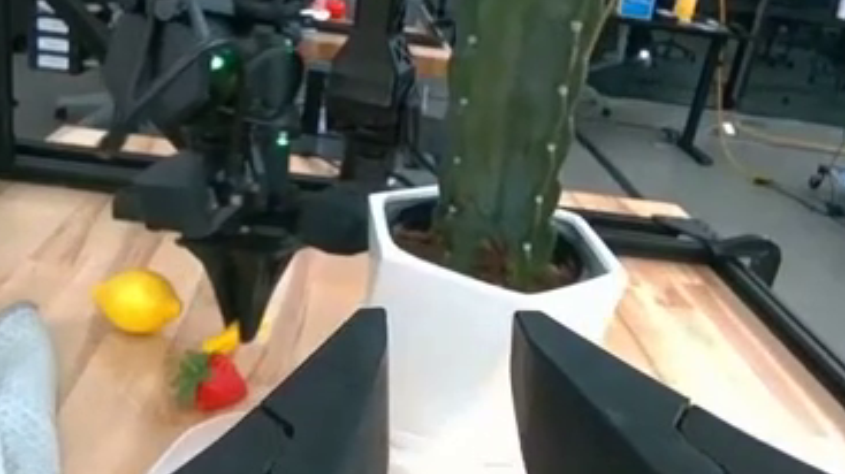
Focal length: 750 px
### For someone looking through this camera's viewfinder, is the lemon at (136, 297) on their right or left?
Left

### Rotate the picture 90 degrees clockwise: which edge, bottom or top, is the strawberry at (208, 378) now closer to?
Top

